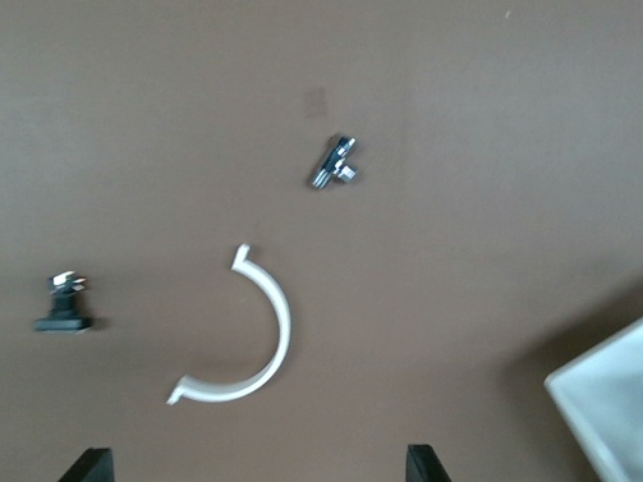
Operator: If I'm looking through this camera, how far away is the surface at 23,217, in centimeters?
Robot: 52.1 centimetres
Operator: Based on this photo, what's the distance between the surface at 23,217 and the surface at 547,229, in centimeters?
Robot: 57.1 centimetres
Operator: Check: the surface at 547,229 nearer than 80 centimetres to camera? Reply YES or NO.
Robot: YES
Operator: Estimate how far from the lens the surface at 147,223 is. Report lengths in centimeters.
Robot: 52.9 centimetres
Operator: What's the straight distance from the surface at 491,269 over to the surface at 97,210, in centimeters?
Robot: 43.5 centimetres
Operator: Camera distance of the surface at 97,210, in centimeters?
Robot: 52.4 centimetres
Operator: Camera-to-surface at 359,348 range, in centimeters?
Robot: 55.6 centimetres
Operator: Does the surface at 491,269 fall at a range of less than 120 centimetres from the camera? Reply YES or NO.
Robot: YES
